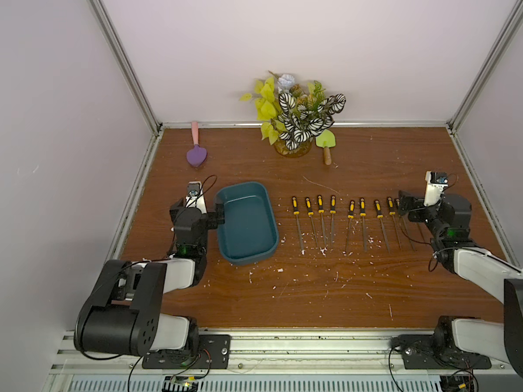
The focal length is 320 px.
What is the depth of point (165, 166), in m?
1.140
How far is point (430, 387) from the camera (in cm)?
70.8
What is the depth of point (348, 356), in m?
0.754
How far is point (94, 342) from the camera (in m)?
0.428
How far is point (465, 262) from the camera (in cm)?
61.8
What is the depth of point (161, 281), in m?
0.486
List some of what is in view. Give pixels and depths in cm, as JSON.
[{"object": "green trowel wooden handle", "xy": [327, 140], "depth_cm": 119.3}, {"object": "potted artificial plant", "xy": [290, 115], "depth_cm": 90.1}]
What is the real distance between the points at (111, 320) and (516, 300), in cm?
56.7
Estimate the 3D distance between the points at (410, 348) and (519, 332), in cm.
37.9
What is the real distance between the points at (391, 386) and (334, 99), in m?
0.737
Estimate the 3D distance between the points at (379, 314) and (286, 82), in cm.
69.7
